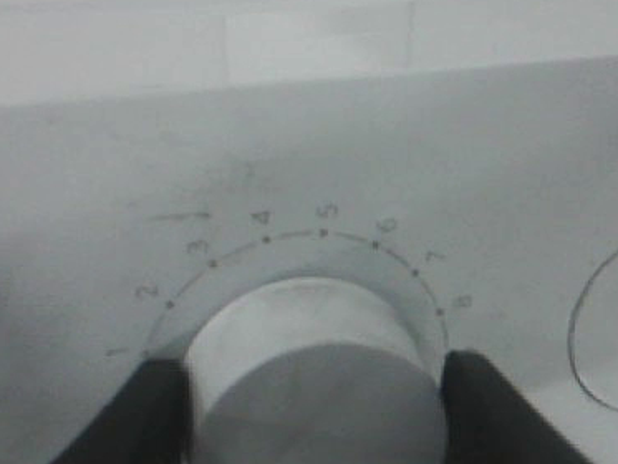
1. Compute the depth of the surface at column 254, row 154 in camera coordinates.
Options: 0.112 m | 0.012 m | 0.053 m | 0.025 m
0.112 m
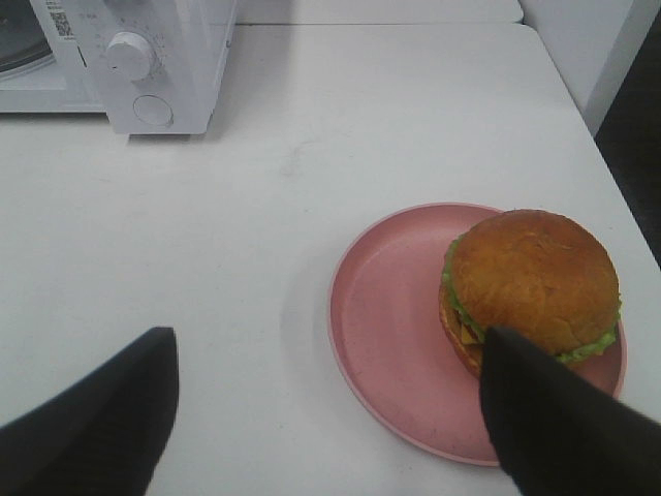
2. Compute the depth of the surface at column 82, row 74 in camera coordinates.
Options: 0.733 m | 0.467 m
0.467 m
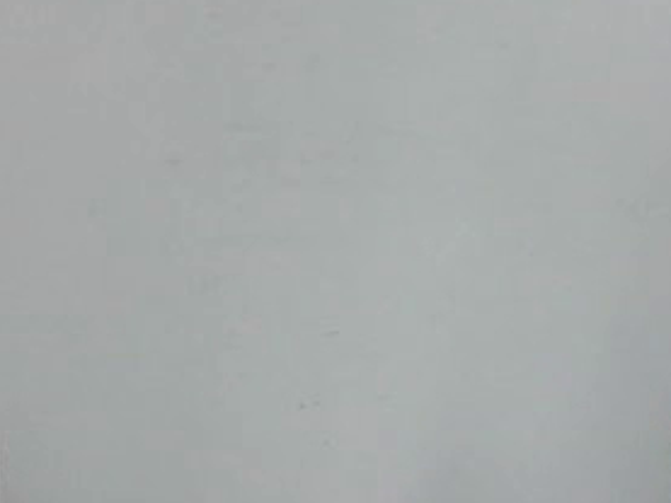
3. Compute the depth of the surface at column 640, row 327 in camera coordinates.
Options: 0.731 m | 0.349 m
0.349 m
